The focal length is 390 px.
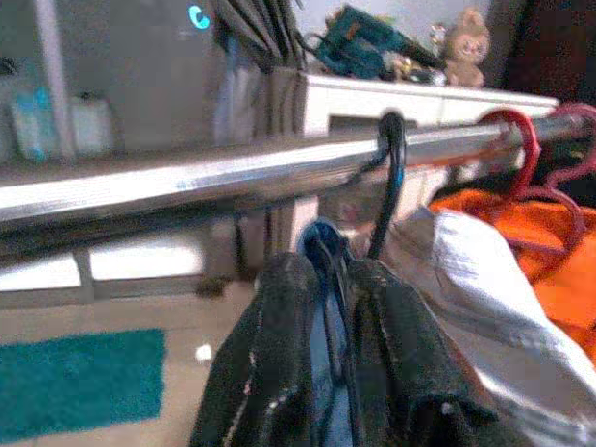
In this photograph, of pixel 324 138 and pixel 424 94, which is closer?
pixel 324 138

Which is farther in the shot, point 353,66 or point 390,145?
point 353,66

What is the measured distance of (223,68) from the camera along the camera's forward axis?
1132 millimetres

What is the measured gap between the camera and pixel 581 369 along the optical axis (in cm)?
18.3

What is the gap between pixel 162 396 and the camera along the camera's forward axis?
97.9 cm

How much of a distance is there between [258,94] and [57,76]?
532 millimetres

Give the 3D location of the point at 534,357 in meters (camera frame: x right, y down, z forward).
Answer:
(0.118, 0.067, 0.192)

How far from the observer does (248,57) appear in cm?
112.9

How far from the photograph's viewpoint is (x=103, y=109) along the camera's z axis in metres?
1.115

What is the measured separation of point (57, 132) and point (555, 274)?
1.193m

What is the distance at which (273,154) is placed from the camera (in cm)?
11.9

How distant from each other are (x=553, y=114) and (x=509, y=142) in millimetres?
110

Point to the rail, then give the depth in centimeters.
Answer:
[180, 183], 10.2 centimeters

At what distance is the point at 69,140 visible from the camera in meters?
1.085

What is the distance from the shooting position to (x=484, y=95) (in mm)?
983

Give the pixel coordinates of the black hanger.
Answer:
(390, 178)

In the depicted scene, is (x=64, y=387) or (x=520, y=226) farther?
(x=64, y=387)

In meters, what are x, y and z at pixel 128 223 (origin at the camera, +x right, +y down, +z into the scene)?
(-0.042, 0.000, 0.097)

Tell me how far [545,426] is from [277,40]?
1.115 m
